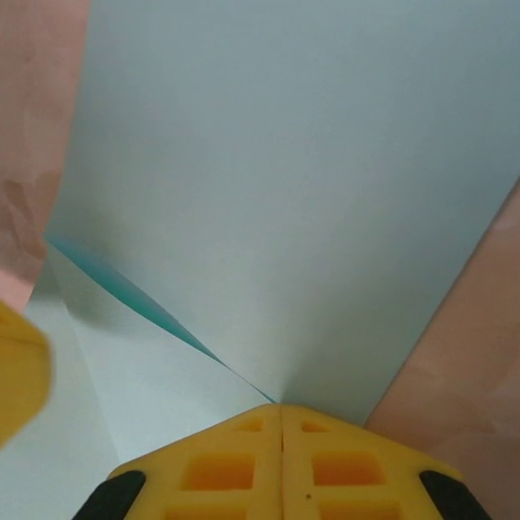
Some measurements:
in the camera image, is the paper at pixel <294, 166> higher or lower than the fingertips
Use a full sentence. In the camera image, the paper at pixel <294, 166> appears higher than the fingertips.
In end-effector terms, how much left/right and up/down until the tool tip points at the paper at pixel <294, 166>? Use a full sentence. To center the paper at pixel <294, 166> on the tool axis, the gripper moves 0.1 inches right and 2.1 inches up.
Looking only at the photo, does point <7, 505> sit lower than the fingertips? Yes.
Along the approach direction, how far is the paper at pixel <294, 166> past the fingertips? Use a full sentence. Depth-wise, along the approach, the paper at pixel <294, 166> lies in front of the fingers by 0.5 inches.
